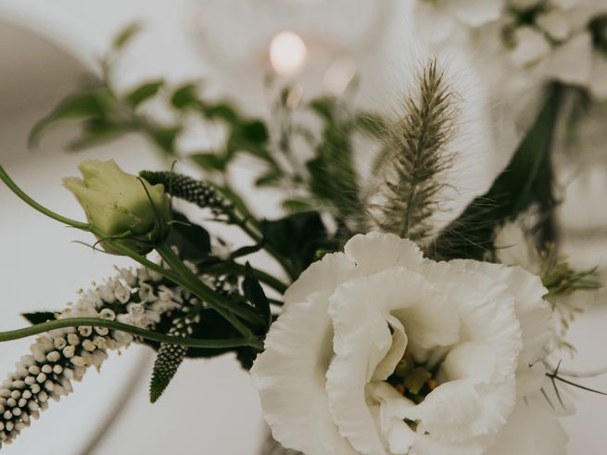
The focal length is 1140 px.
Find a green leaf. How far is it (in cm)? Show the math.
Position in the image: (507, 192)
Edges: (448, 259), (561, 90)
Size in the image = √((561 − 448)² + (259 − 90)²) = 203 px
Real size ≈ 5.5 cm
Distance = focal length × real size / size in the image = 1140 × 5.5 / 203 = 30.9 cm
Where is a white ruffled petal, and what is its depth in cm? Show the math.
Position in the image: (376, 342)
Edges: (339, 431), (411, 271)
Size in the image = √((411 − 339)² + (431 − 271)²) = 175 px
Real size ≈ 3.8 cm
Distance = focal length × real size / size in the image = 1140 × 3.8 / 175 = 24.8 cm
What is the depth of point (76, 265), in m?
0.40
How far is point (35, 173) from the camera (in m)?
0.43
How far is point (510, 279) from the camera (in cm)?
26.1
